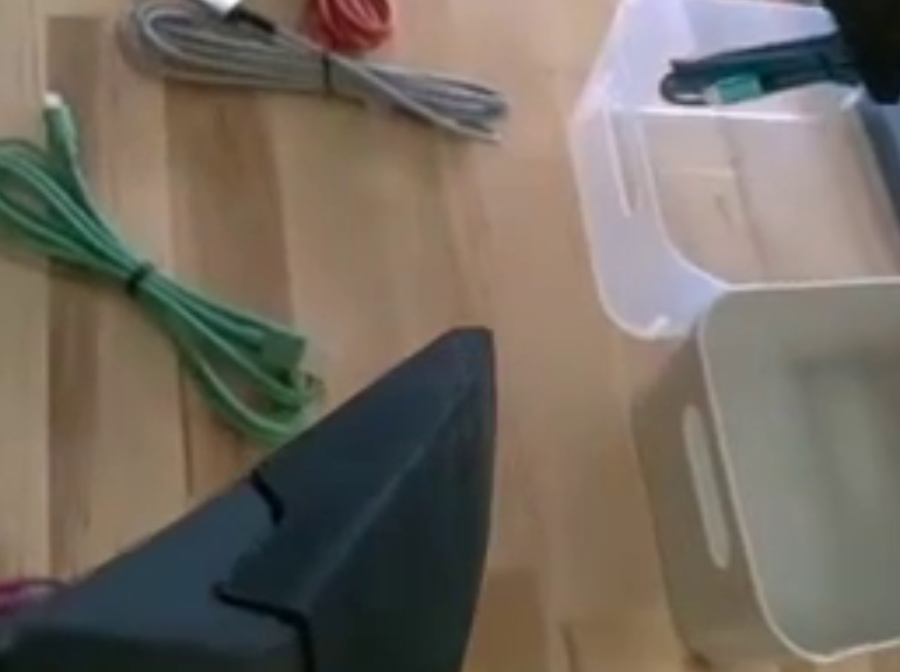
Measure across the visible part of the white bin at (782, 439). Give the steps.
True size ≈ 15.7 cm
Edges: (859, 281), (875, 648)
Apparent size = √((875 - 859)² + (648 - 281)²) = 367 px
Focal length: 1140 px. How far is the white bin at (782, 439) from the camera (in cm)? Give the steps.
Depth = focal length × true size / apparent size = 1140 × 15.7 / 367 = 48.8 cm
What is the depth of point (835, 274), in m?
0.571
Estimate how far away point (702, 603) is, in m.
0.428
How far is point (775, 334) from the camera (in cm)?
49.9
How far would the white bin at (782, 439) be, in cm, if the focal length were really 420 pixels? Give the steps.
Depth = focal length × true size / apparent size = 420 × 15.7 / 367 = 18.0 cm
